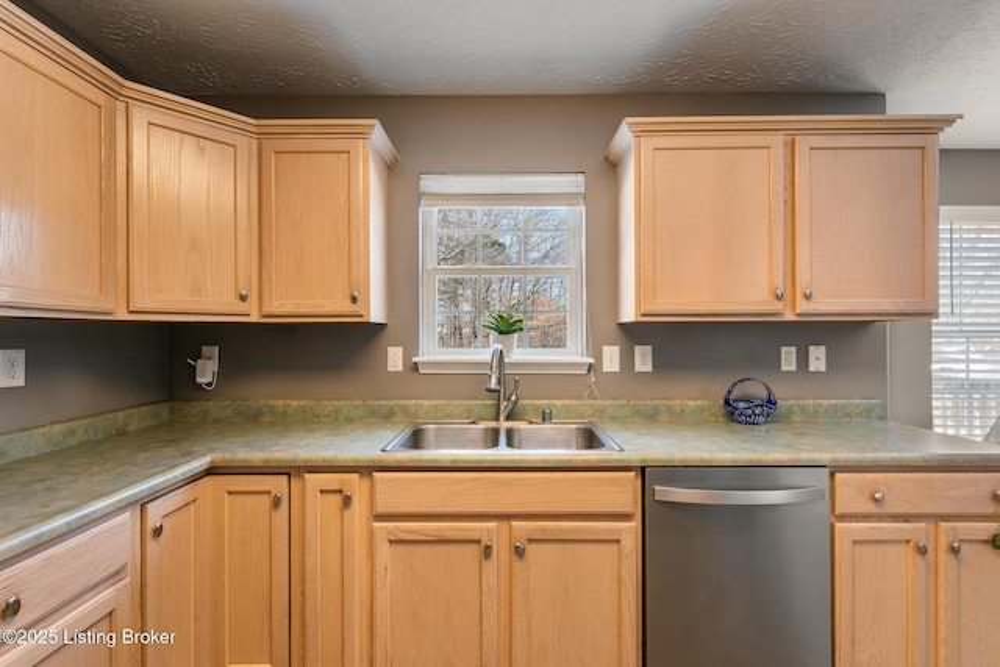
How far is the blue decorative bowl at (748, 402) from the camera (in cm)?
208.9
